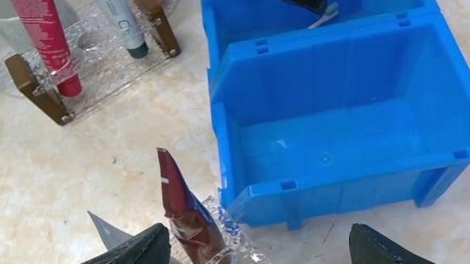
### Give me the depth of the red tube at (44, 28). Measure in centimeters. Format: JSON
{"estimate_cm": 39.3}

### How much lateral travel brings the tool tip in line with the red tube at (44, 28) in centimeters? Format: JSON Use signs: + is left.
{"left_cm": 24.3}

